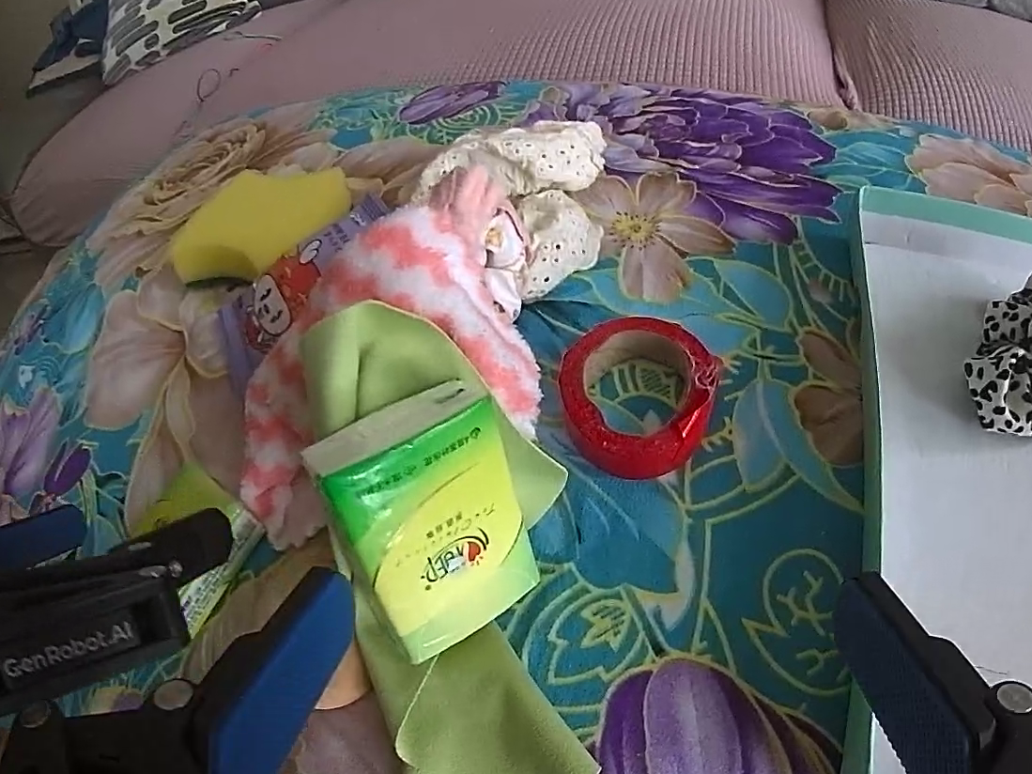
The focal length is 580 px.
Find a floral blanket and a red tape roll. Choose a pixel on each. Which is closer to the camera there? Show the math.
Floral blanket: pixel (674, 633), depth: about 15.6 cm
Red tape roll: pixel (617, 340), depth: about 20.3 cm
Compare the depths: 15.6 < 20.3
Closer to the camera: floral blanket
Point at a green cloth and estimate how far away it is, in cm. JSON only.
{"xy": [482, 743], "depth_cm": 13.7}
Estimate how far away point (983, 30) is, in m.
0.40
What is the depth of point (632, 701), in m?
0.15
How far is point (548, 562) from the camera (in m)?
0.17
